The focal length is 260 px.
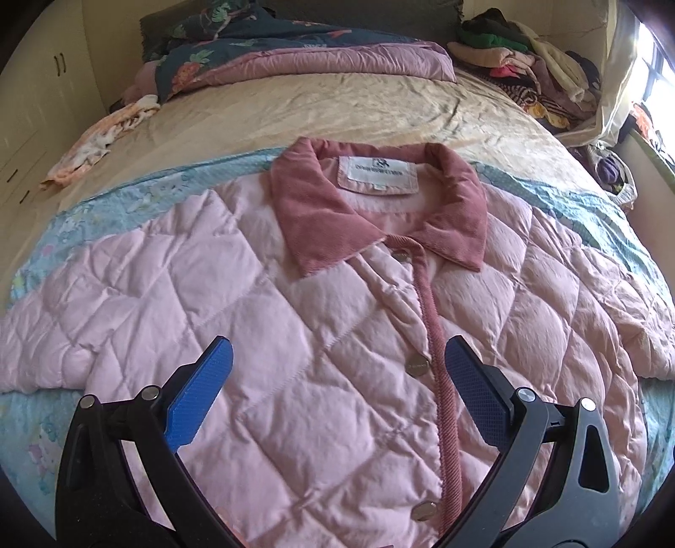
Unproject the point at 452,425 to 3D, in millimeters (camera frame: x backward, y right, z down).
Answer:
(-129, 72, 99)

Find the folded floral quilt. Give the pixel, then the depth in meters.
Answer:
[270, 55], 0.665 meters

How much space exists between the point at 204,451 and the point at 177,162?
1.424ft

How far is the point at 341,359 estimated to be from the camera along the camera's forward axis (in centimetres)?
16.1

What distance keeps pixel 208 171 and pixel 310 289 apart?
256mm

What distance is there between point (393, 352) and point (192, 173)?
35.3 centimetres

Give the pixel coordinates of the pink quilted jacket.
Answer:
(320,350)

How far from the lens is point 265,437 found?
127 mm

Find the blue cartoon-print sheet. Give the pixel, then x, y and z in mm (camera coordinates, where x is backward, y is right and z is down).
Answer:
[139, 194], at (-311, -311, -117)

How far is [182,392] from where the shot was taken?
65 millimetres

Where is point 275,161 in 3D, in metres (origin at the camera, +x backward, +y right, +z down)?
(-0.264, -0.067, -0.118)

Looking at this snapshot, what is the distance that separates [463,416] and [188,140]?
602mm

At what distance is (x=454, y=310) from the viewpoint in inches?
7.08

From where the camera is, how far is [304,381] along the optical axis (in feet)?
0.50

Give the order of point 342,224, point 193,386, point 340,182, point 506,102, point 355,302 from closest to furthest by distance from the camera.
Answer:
point 193,386
point 355,302
point 342,224
point 340,182
point 506,102

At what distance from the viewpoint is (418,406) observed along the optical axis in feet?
0.46

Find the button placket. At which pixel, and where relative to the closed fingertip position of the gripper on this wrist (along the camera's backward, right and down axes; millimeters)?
[434, 337], offset (-36, 68, 13)

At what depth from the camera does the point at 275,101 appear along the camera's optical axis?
53.1cm

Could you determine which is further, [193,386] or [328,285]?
[328,285]

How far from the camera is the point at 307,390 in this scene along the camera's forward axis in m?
0.15

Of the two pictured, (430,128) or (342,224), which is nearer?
(342,224)
